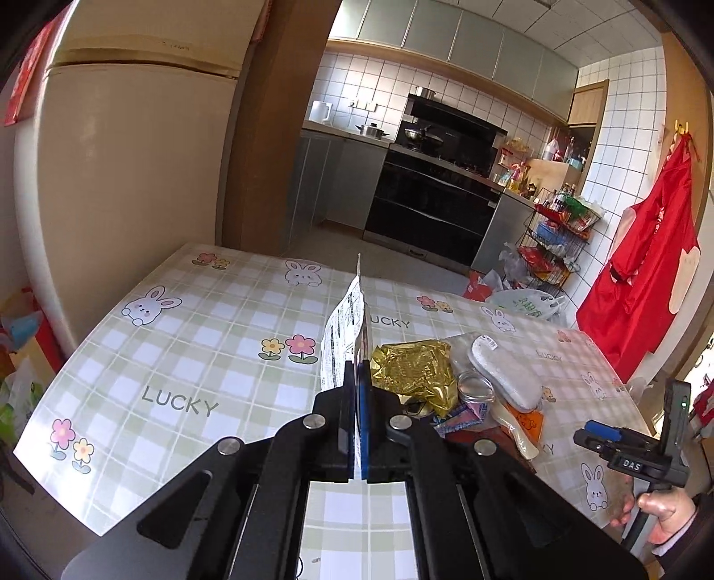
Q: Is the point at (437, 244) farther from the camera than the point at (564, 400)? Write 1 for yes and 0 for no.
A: 1
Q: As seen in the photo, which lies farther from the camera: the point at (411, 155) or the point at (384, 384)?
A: point at (411, 155)
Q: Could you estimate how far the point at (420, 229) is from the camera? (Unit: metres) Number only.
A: 2.03
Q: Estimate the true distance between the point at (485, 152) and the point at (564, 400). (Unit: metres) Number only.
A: 2.27
